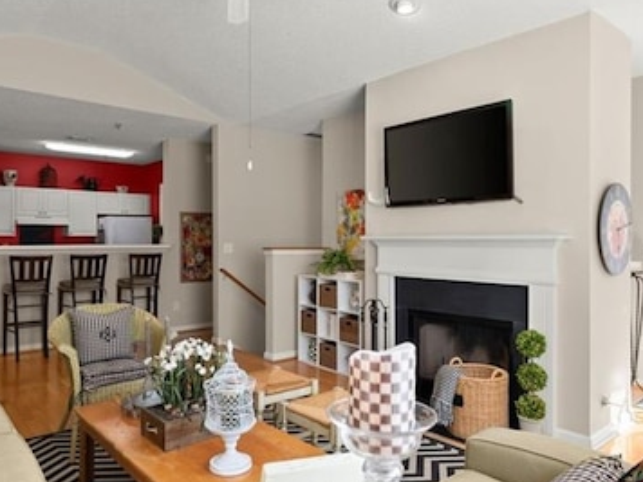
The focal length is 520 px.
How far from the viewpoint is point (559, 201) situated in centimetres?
324

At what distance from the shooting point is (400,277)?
4103 mm

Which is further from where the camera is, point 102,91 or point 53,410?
point 102,91

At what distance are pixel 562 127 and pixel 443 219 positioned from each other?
3.31 feet

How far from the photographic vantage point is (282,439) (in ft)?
7.12

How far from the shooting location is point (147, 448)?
206 centimetres

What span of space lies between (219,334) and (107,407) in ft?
10.2

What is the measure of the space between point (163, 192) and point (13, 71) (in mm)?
2422

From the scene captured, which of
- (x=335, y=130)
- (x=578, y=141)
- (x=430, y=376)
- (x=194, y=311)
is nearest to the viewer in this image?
(x=578, y=141)

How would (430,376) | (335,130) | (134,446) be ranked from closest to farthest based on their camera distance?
(134,446)
(430,376)
(335,130)

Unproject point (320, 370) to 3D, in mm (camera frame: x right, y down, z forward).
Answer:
(-12, 1234, 4952)

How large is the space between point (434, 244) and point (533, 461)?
224 cm

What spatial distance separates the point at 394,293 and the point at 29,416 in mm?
2774

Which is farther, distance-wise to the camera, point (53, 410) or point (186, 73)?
point (186, 73)

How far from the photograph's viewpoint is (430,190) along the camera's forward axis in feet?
12.7

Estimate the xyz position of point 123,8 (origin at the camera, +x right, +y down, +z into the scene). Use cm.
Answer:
(-141, -166, 369)

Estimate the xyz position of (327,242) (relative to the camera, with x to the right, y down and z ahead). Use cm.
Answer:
(7, 2, 574)

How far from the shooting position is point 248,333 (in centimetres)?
588

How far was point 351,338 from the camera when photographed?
471cm

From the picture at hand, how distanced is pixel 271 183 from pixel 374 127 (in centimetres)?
200

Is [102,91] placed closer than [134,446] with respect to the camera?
No

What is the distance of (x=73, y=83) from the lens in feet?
14.5

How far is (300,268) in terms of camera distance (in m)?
5.47
